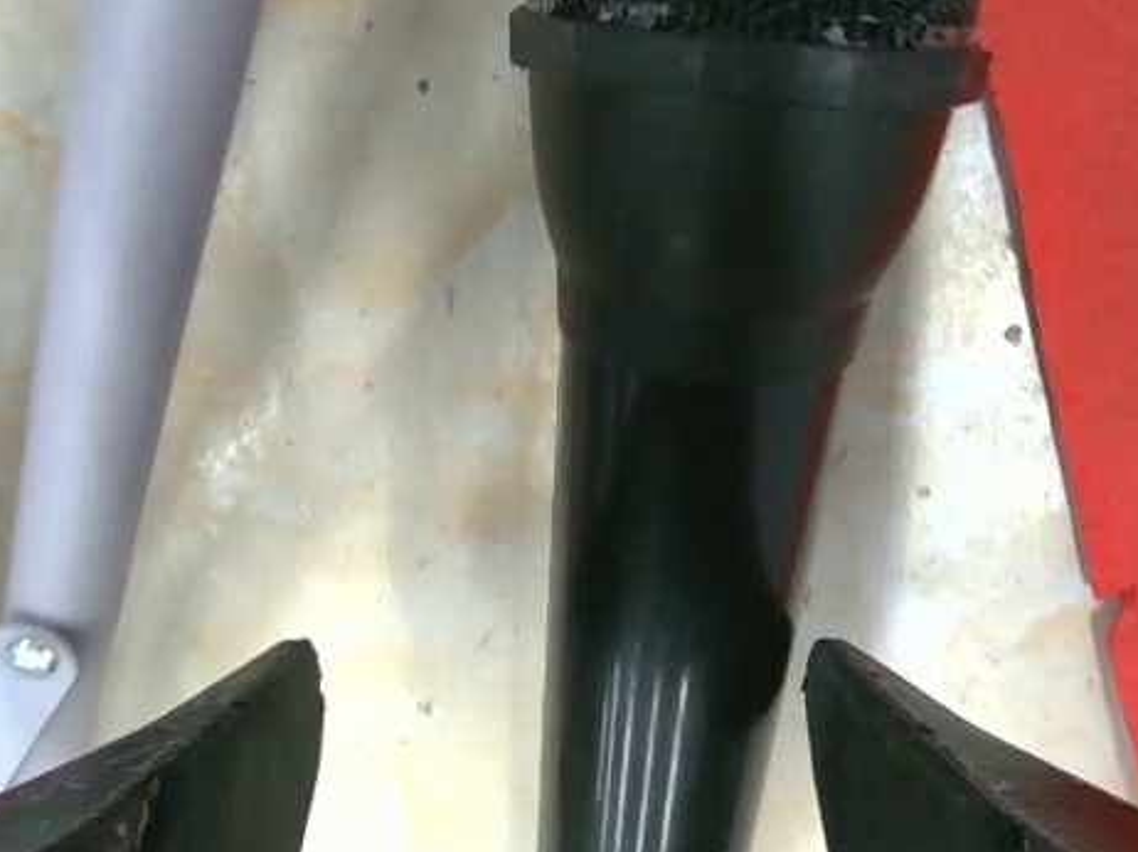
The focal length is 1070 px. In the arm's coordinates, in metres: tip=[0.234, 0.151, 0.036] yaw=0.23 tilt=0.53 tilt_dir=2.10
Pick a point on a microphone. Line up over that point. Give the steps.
Microphone: pixel (747, 55)
Spot straight below the gripper: (563, 659)
Gap right in the image ≈ 0.021 m
Gap up in the image ≈ 0.077 m
Image right, in the arm's axes = (cos(yaw), sin(yaw)) = (cos(0.23), sin(0.23)) = (0.974, 0.228)
Image up, in the arm's axes = (-sin(yaw), cos(yaw)) = (-0.228, 0.974)
Move = gap right × image right + gap up × image up = 0.021 × (0.974, 0.228) + 0.077 × (-0.228, 0.974) = (0.003, 0.080) m
New position = tip + move = (0.234, 0.151) + (0.003, 0.080) = (0.237, 0.231) m
Length of the move = √(0.003² + 0.080²) = 0.080 m
Lined up already (within 0.02 m)? 0.080 ≥ 0.02, so no
